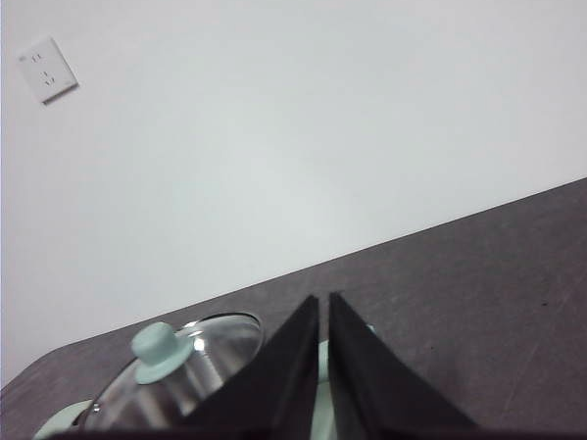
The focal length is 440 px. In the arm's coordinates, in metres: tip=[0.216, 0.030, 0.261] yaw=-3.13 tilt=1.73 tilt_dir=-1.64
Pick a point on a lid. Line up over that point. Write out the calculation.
Lid: pixel (181, 366)
Where the gripper would land: below the picture
Error right in the picture ≈ -0.151 m
Error up in the picture ≈ 0.190 m
Picture right, in the arm's axes = (cos(yaw), sin(yaw)) = (cos(-3.13), sin(-3.13)) = (-1.000, -0.012)
Picture up, in the arm's axes = (-sin(yaw), cos(yaw)) = (0.012, -1.000)
Move = error right × picture right + error up × picture up = -0.151 × (-1.000, -0.012) + 0.190 × (0.012, -1.000) = (0.153, -0.188) m
New position = tip + move = (0.216, 0.030) + (0.153, -0.188) = (0.369, -0.158) m
Distance to move = √(0.153² + (-0.188)²) = 0.242 m
Lined up before the move (within 0.02 m)? 0.242 ≥ 0.02, so no
